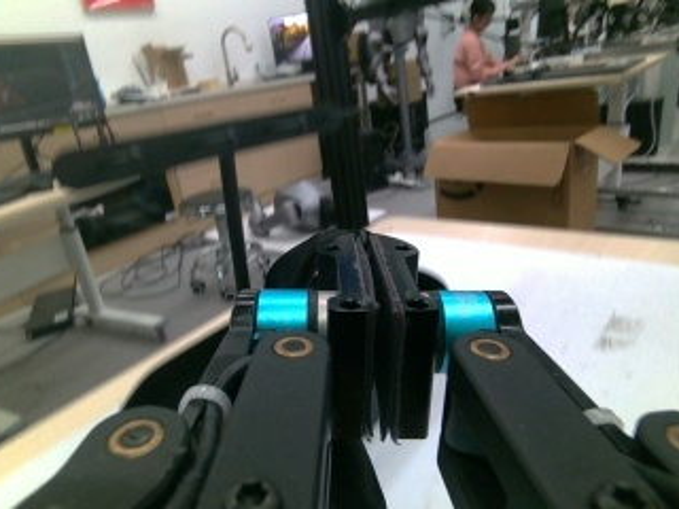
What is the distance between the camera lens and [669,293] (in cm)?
39.9

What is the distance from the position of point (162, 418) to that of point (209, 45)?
3779 mm

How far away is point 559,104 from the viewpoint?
170.7 centimetres

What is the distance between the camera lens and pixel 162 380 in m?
0.326

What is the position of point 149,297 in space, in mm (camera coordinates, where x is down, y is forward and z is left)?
(202, 2101, 884)

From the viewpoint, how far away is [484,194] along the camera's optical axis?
5.823ft

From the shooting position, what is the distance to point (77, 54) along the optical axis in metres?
1.604

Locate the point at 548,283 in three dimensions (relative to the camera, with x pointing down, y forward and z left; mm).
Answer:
(27, 444, -197)

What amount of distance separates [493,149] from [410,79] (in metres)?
2.334

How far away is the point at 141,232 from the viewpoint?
264.9 centimetres

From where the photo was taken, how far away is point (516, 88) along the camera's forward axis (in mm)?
1789

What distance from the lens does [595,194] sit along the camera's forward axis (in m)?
1.737

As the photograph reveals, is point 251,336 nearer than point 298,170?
Yes

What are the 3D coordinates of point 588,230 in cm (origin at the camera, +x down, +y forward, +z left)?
(-9.0, 174.2, -92.0)

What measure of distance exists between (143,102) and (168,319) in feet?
4.553

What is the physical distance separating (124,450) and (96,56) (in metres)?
3.379

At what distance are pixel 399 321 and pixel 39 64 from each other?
1904 millimetres

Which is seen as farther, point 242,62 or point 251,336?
point 242,62

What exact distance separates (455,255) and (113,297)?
204.3 cm

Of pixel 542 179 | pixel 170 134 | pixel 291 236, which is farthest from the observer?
pixel 291 236

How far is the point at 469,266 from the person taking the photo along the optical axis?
19.62 inches

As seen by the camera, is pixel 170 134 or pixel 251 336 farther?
pixel 170 134

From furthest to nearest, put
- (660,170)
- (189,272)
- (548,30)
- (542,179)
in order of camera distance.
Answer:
(548,30) → (660,170) → (189,272) → (542,179)
